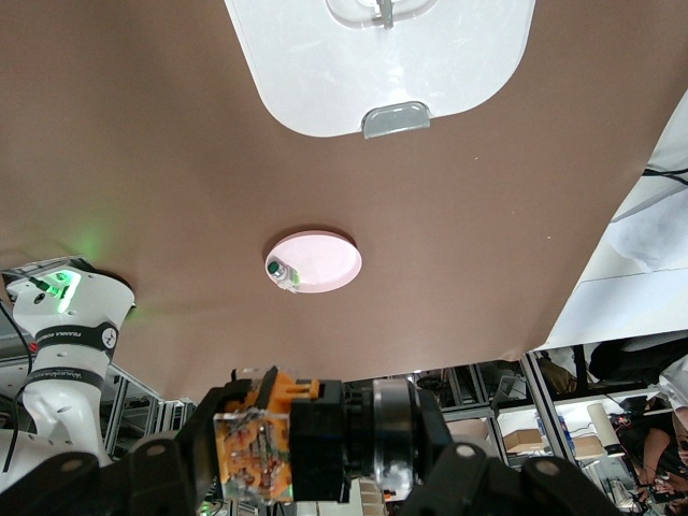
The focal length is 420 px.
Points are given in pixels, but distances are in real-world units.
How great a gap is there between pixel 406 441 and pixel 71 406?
717mm

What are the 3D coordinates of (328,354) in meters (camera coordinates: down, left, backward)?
(0.257, 0.053, -1.171)

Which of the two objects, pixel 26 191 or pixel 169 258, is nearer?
pixel 26 191

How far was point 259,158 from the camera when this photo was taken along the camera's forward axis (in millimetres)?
607

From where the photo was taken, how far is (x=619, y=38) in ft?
1.683

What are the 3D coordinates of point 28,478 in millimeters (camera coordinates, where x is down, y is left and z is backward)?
(51, 76, -98)

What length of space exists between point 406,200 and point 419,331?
1.666 ft

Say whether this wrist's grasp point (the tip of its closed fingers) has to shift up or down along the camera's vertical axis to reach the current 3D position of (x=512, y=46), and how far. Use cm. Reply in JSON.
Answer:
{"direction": "up", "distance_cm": 24.5}

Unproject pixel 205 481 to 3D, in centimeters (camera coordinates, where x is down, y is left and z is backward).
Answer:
(6.8, 4.4, -12.8)

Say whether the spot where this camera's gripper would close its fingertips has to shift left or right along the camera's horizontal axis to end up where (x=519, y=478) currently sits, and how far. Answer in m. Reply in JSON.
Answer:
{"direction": "right", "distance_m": 0.055}

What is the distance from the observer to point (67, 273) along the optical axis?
746mm

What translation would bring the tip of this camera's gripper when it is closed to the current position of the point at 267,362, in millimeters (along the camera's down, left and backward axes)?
(221, 217, -1013)

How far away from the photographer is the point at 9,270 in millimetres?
753

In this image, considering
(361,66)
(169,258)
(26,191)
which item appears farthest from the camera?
(169,258)

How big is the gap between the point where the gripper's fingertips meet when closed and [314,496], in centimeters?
3.5

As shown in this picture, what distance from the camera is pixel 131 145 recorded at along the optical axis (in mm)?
569

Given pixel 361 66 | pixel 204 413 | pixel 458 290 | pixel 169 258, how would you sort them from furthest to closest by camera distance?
pixel 458 290 > pixel 169 258 > pixel 361 66 > pixel 204 413

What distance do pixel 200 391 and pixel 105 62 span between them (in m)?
1.055

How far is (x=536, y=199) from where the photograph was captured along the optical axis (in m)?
0.738

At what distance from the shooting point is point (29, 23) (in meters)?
0.439

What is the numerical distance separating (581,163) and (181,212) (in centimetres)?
65.9

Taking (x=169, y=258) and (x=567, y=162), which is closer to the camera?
(x=567, y=162)

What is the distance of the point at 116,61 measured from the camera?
478 millimetres

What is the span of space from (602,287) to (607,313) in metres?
0.165

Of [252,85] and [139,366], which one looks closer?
[252,85]

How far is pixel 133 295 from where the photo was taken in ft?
2.796

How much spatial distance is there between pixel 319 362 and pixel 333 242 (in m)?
0.564
